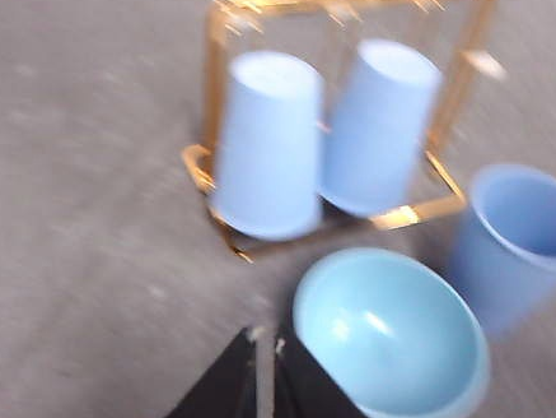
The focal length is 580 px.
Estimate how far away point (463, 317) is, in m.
0.386
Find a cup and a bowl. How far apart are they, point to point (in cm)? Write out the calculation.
Cup: at (269, 148), depth: about 38.4 cm
Bowl: at (392, 333), depth: about 41.5 cm
Difference across the image: about 15.7 cm
Depth difference = 41.5 - 38.4 = 3.1 cm
Total distance = sqrt(difference across the image^2 + depth difference^2) = sqrt(15.7^2 + 3.1^2) = 16.0 cm
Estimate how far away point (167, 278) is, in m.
0.439
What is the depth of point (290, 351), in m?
0.107
